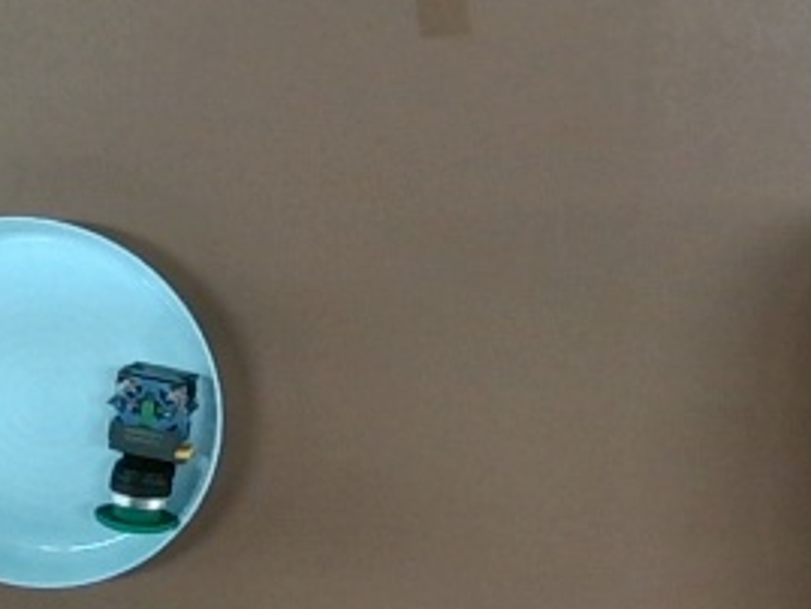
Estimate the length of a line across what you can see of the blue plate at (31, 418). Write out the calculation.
Physical size ≈ 18.3 cm
Opposite edges: (31, 218), (31, 586)
Apparent size = 586 - 218 = 368 px
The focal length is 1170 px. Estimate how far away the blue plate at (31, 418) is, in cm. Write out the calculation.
Distance = focal length * physical size / apparent size = 1170 * 18.3 / 368 = 58.2 cm
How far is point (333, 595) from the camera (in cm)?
60.4
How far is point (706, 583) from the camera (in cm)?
60.2
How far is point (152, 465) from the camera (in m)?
0.562
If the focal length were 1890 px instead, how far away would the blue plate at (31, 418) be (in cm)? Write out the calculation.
Distance = focal length * physical size / apparent size = 1890 * 18.3 / 368 = 94.0 cm
